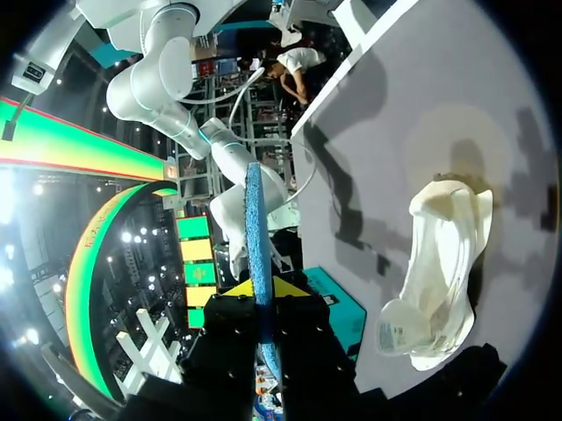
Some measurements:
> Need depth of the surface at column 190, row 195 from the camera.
2128 mm
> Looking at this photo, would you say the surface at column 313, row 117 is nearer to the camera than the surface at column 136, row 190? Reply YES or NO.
YES
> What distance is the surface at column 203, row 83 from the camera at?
1981 mm
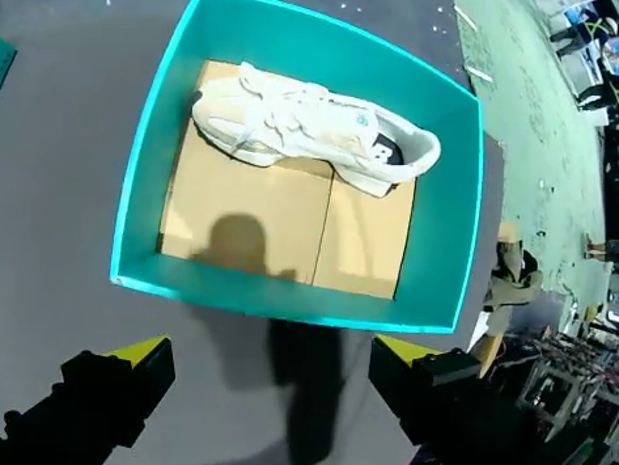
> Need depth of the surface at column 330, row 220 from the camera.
378 mm
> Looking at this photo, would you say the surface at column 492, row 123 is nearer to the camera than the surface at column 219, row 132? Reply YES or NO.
NO
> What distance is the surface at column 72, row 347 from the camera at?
275 mm
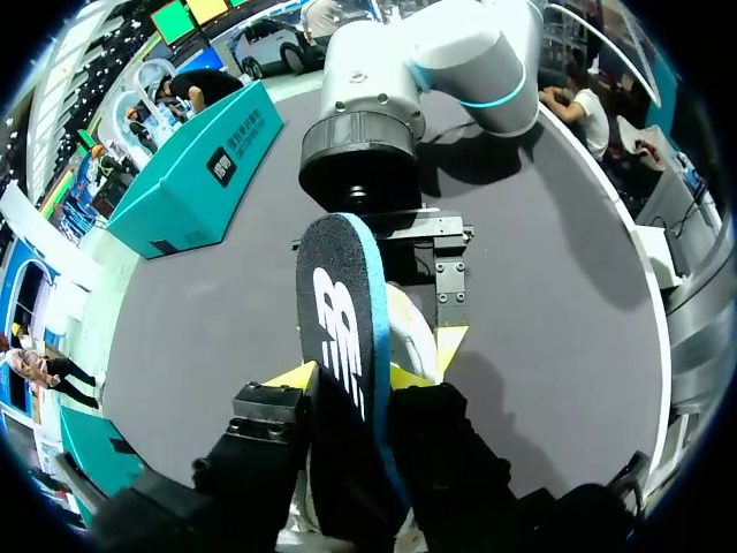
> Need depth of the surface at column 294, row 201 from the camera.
329 mm
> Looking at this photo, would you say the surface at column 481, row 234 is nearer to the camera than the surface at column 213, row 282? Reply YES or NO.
YES
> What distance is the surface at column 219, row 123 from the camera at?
295 mm
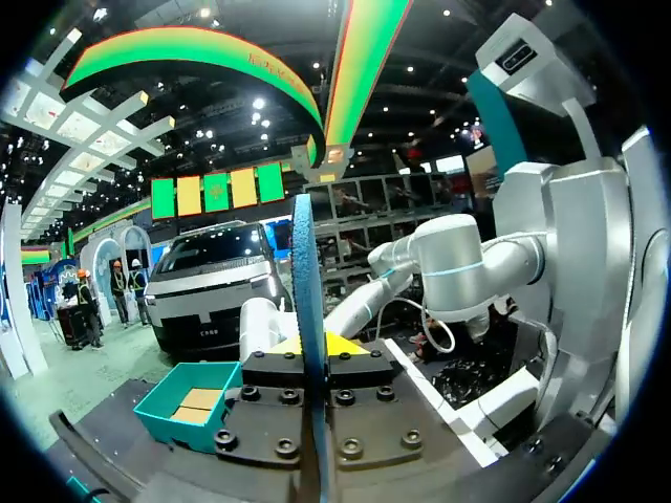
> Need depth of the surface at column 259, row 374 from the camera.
74 mm
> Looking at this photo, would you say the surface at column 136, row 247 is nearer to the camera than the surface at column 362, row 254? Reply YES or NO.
NO
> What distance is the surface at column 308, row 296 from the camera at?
80 mm
